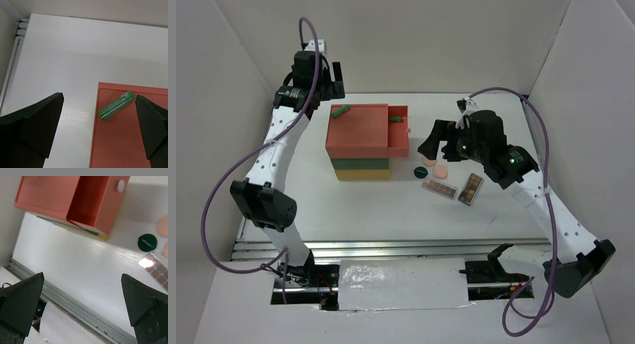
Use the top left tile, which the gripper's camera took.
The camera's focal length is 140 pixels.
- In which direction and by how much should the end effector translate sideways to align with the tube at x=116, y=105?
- 2.6 cm right, more or less.
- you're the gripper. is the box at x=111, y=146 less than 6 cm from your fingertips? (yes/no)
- no
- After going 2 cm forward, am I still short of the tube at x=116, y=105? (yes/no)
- yes
